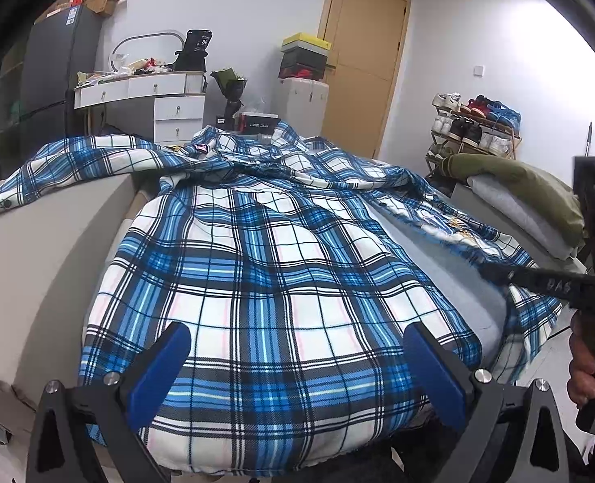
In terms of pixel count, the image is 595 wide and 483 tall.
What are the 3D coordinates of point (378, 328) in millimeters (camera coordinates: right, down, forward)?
(61, 65, 174)

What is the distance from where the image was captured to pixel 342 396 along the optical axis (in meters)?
0.123

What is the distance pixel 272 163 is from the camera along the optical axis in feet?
1.512

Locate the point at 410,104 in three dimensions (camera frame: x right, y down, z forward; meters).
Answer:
(1.096, -1.352, 2.022)

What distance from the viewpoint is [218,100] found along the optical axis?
1.657 m

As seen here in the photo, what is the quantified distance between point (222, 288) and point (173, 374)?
0.329 feet

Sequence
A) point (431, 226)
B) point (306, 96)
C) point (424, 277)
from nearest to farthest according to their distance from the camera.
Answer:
1. point (424, 277)
2. point (431, 226)
3. point (306, 96)

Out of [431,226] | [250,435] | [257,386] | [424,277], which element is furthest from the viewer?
[431,226]

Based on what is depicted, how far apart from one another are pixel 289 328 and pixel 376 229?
0.205 m

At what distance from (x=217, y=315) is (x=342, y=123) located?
94.60 inches

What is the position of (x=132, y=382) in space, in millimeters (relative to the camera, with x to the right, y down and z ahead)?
(-51, 43, 56)

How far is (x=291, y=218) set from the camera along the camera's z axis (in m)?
0.302

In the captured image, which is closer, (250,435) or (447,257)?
(250,435)

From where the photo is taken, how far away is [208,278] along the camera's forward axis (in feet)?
0.589

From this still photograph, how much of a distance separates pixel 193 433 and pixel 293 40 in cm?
203.9

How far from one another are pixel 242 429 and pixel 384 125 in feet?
9.074

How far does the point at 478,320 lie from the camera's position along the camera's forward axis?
0.627ft

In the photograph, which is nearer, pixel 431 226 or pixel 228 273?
pixel 228 273

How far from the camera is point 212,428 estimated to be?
0.093 m

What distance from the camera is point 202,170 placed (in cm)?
32.4

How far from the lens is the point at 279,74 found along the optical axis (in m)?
1.744

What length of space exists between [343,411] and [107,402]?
4.67 inches

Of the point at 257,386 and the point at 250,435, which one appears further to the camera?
the point at 257,386
